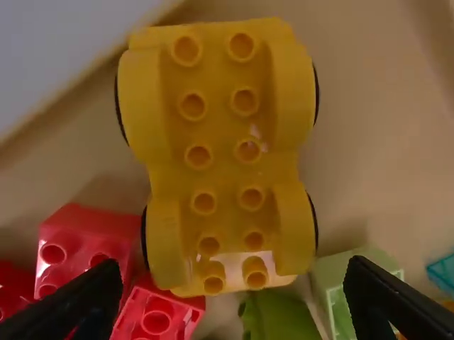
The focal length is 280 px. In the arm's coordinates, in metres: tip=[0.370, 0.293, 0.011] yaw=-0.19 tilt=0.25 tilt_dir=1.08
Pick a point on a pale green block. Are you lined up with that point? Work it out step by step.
Pale green block: pixel (332, 270)
Where the gripper would land: (233, 266)
Gap right in the picture ≈ 0.044 m
Gap up in the picture ≈ -0.013 m
Picture right, in the arm's axes = (cos(yaw), sin(yaw)) = (cos(-0.19), sin(-0.19)) = (0.982, -0.189)
Picture up, in the arm's axes = (-sin(yaw), cos(yaw)) = (0.189, 0.982)
Move = gap right * picture right + gap up * picture up = 0.044 * (0.982, -0.189) + (-0.013) * (0.189, 0.982) = (0.041, -0.021) m
Target = tip + move = (0.370, 0.293) + (0.041, -0.021) = (0.411, 0.272) m
Distance to move = sqrt(0.041^2 + (-0.021)^2) = 0.046 m
Lined up (within 0.02 m)? 0.046 >= 0.02, so no
